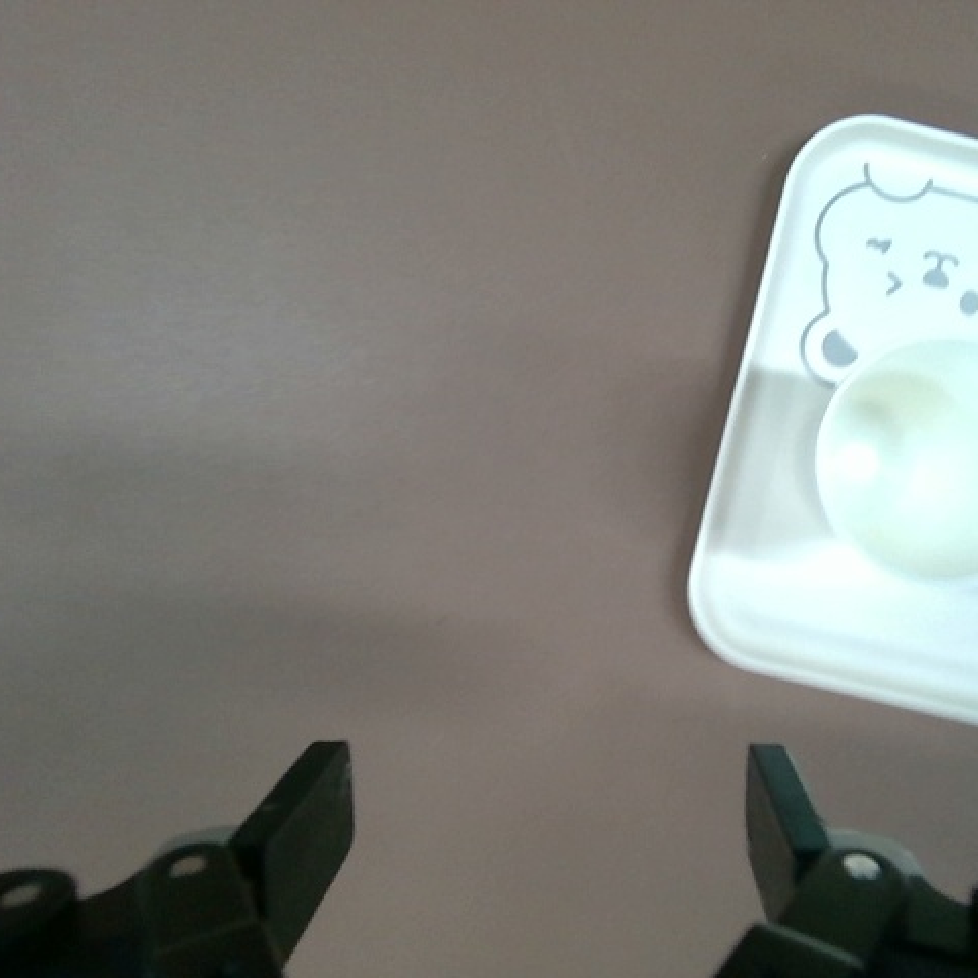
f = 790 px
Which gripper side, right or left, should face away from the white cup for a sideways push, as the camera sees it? left
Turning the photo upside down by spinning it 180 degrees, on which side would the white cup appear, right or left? left
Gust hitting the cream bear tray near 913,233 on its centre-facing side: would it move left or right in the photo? right
